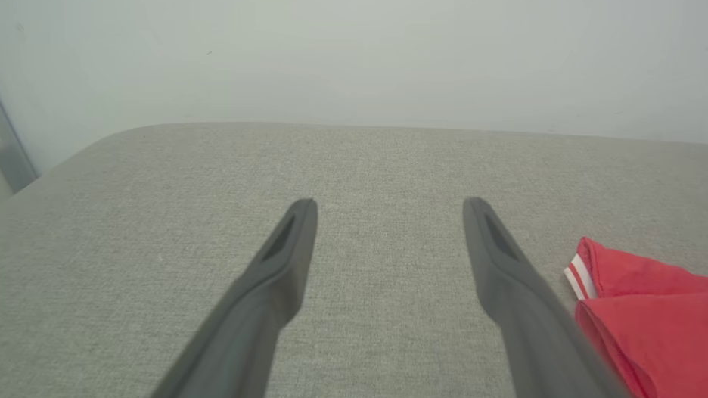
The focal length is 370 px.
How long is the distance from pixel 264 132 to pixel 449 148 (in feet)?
0.721

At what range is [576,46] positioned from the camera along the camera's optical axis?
532 mm

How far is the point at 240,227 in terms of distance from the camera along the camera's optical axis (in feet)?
0.970

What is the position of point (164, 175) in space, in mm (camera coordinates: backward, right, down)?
(-368, -175, -23)

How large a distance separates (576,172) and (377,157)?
203mm

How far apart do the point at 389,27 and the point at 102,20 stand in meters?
0.444

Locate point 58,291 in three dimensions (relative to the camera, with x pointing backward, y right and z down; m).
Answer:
(-0.257, -0.187, 0.059)

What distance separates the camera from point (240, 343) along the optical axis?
0.069m

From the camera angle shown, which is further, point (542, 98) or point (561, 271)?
point (542, 98)

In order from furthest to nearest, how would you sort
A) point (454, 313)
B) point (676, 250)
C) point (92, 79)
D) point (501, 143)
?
point (92, 79) > point (501, 143) > point (676, 250) > point (454, 313)

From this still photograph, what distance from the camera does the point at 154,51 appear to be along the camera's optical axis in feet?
2.030

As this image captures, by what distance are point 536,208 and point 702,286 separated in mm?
124

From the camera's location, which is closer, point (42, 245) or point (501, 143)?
point (42, 245)

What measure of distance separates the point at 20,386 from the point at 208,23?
0.526 m

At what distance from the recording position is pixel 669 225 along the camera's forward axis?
275 millimetres

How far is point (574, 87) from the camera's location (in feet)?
1.866

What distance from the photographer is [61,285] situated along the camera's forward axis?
0.857 ft

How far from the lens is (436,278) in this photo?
0.804 ft

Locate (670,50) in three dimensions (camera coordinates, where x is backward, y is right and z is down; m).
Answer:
(-0.515, 0.506, -0.239)

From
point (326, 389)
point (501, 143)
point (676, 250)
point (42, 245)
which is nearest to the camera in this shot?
point (326, 389)

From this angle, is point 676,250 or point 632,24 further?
point 632,24

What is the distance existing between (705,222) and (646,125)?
412 mm

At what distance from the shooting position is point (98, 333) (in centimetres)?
23.0
